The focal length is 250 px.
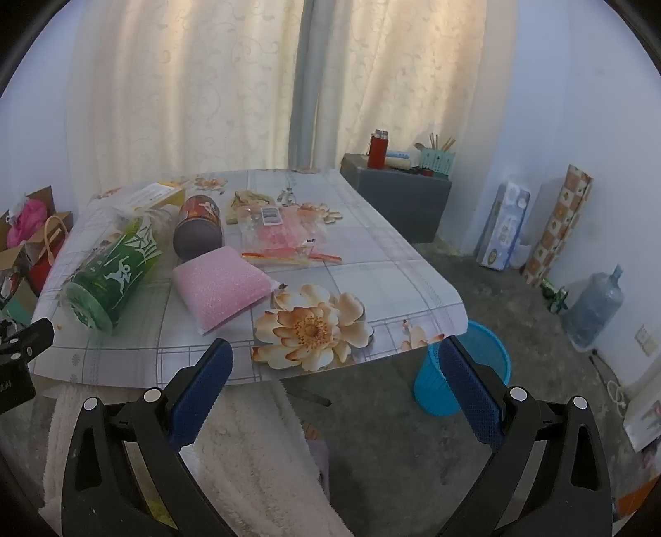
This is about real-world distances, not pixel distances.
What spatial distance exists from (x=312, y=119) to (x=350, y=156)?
0.300 metres

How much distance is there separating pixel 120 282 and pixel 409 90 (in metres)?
1.512

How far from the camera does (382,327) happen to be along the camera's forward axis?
0.239 metres

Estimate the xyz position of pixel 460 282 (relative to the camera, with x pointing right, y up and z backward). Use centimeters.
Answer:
(59.9, -4.2, -116.3)

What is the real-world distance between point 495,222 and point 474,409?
1383mm

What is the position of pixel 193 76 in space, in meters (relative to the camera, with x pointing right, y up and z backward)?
(-0.628, 0.858, -0.734)

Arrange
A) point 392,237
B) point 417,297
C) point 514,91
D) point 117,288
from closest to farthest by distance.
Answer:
point 117,288 → point 417,297 → point 392,237 → point 514,91

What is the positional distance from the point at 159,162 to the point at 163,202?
0.916 metres

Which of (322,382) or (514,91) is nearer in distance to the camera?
(322,382)

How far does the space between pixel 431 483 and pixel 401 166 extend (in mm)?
1258

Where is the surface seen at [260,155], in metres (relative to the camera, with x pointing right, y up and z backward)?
(-0.361, 0.549, -1.072)

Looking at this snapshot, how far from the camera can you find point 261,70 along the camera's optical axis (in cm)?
82.4

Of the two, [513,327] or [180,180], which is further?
[513,327]

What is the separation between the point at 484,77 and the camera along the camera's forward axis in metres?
0.919

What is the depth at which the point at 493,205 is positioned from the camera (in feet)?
3.903

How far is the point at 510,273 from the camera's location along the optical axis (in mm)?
1320

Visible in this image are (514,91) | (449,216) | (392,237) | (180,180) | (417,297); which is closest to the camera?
(417,297)

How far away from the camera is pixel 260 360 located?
192 millimetres

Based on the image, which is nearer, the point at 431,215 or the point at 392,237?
the point at 392,237

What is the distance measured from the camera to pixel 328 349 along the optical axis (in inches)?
8.31

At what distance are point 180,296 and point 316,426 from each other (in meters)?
0.491

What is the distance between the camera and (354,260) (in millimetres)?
323

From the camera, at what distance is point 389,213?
4.042 ft
